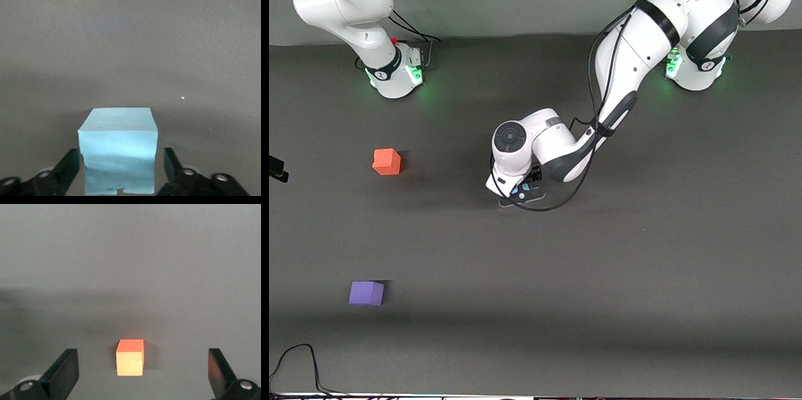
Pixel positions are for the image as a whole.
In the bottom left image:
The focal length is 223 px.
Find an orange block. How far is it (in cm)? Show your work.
Position in the image: (129, 357)
Opposite edges: (129, 339), (129, 376)
Apparent size = 376 − 339 = 37 px
Physical size ≈ 8.6 cm
Distance from the camera = focal length × physical size / apparent size = 223 × 8.6 / 37 = 51.8 cm
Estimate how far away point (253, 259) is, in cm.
52.4
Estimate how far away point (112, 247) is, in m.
0.524
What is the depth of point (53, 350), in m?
0.580
